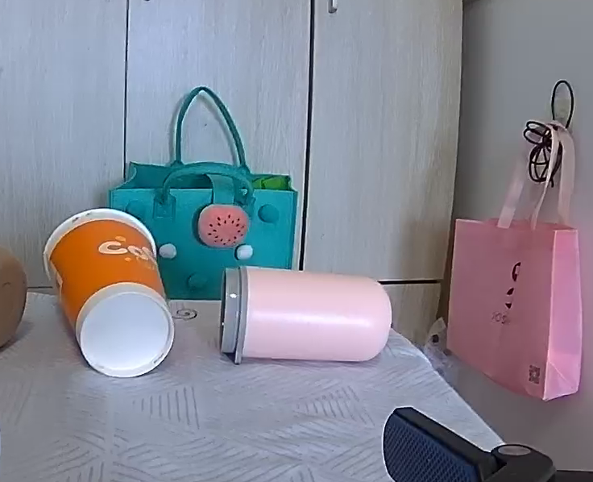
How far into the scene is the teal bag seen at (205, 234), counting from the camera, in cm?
91.4
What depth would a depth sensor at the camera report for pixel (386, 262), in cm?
128.4
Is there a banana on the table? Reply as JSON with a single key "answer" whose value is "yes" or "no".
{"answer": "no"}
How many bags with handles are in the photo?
Two bags
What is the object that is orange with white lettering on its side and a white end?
A paper cup
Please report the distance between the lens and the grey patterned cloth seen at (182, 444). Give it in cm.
28.8
